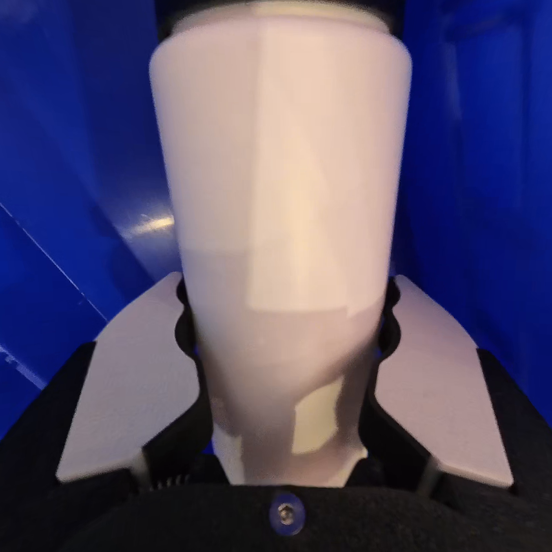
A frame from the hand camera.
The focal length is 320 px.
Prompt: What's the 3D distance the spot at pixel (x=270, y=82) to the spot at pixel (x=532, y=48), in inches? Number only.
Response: 2

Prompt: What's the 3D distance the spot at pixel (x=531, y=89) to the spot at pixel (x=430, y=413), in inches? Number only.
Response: 3

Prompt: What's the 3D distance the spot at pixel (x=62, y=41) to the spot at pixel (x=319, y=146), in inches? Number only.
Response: 5

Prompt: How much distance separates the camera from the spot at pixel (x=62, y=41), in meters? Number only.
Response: 0.13

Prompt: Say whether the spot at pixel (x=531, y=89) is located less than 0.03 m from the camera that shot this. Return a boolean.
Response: false

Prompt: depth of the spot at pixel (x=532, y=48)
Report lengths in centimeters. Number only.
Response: 6

